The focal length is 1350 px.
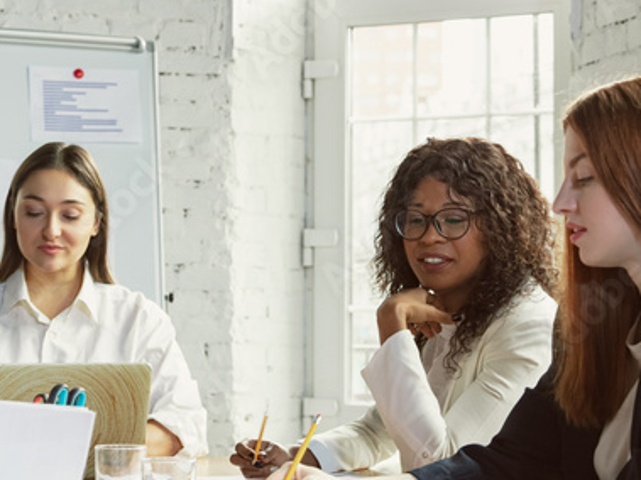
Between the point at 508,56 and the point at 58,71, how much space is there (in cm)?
146

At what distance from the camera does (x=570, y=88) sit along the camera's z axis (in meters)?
4.20

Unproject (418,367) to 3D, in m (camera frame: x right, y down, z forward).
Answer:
(0.18, 0.24, 2.57)

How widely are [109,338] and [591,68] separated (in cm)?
167

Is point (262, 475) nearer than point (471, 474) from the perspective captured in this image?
No

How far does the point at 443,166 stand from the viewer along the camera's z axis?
9.26ft

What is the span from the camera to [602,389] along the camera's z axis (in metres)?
1.93

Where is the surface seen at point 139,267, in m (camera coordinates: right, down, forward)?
(-0.57, 0.09, 4.24)

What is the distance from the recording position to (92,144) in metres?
4.22

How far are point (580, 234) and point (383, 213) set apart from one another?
1.09 metres

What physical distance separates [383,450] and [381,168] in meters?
1.91

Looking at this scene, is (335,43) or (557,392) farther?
(335,43)

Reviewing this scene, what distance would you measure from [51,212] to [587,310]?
1498mm

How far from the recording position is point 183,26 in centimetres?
443

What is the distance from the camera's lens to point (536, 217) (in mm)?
2814

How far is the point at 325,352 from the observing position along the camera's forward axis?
4.70 metres

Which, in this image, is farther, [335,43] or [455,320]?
[335,43]

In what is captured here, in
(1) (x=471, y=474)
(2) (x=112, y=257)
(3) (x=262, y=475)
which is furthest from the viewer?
(2) (x=112, y=257)

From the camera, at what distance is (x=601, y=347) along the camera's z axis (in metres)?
1.95

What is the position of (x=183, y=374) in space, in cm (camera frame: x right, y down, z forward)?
(-32, 31, 311)

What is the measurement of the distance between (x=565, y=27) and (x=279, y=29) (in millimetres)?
982

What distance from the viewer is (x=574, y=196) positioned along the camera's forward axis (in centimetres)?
192

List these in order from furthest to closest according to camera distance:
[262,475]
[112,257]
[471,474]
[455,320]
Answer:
[112,257] → [455,320] → [262,475] → [471,474]
